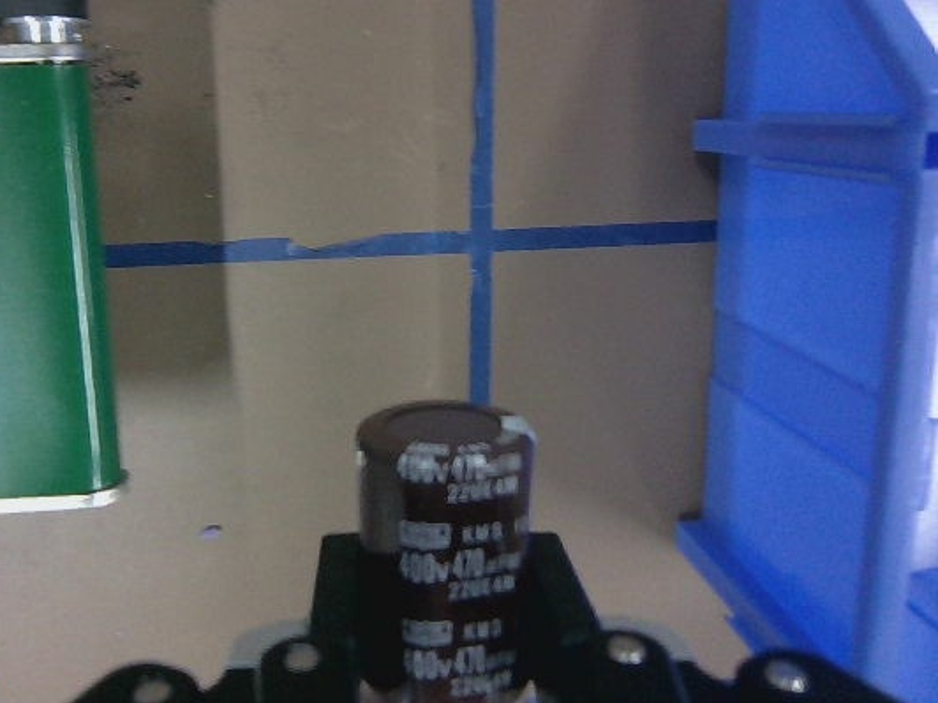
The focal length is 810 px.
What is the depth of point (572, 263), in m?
0.360
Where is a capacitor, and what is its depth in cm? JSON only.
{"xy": [441, 466], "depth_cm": 13.3}
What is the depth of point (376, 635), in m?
0.139
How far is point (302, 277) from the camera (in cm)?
35.0
